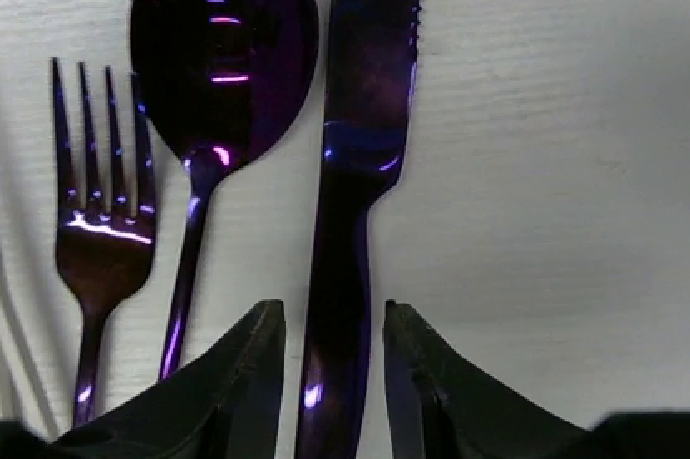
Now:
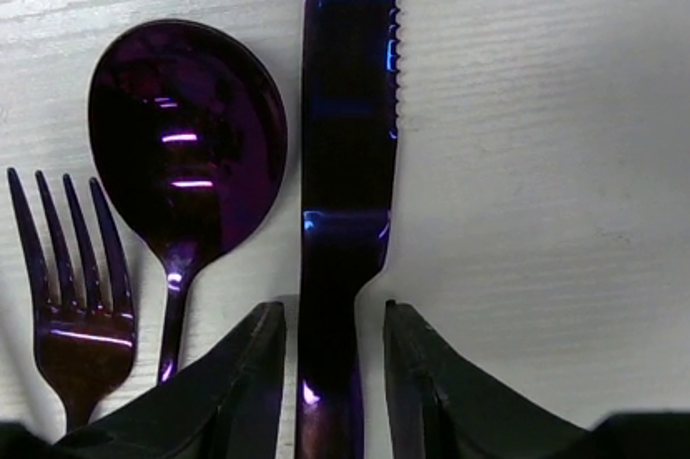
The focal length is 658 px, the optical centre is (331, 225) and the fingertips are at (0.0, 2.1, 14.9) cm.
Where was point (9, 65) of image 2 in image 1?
out of view
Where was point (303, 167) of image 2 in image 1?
[327, 87]
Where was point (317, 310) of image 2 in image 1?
[329, 242]
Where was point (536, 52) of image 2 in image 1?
out of view
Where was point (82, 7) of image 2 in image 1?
out of view
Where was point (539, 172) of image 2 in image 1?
[545, 100]
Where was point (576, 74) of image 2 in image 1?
[583, 8]
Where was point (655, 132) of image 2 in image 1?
[653, 66]
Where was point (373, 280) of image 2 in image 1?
[387, 193]
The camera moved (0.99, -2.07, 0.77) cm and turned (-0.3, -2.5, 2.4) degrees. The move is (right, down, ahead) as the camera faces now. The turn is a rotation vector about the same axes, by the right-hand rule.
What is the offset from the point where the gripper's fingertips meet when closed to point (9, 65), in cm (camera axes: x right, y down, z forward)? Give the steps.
Same point in image 1: out of view, so can't triangulate
Depth by eye: about 13.6 cm
Right of the camera = (x - centre x) * depth / focal length = (9 - 331) * 13.6 / 658 = -6.7 cm
Down from the camera = (y - centre y) * depth / focal length = (65 - 225) * 13.6 / 658 = -3.3 cm
Offset = (right, down, depth) - fingertips = (-6.7, -3.3, 13.6) - (0.0, 2.1, 14.9) = (-6.7, -5.4, -1.3) cm
Between the fingers? no
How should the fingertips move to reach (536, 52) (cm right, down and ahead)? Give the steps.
Same point in image 1: out of view, so can't triangulate
Depth by eye: about 13.5 cm
Right of the camera = (x - centre x) * depth / focal length = (536 - 331) * 13.5 / 658 = 4.2 cm
Down from the camera = (y - centre y) * depth / focal length = (52 - 225) * 13.5 / 658 = -3.5 cm
Offset = (right, down, depth) - fingertips = (4.2, -3.5, 13.5) - (0.0, 2.1, 14.9) = (4.2, -5.6, -1.4) cm
Between the fingers? no
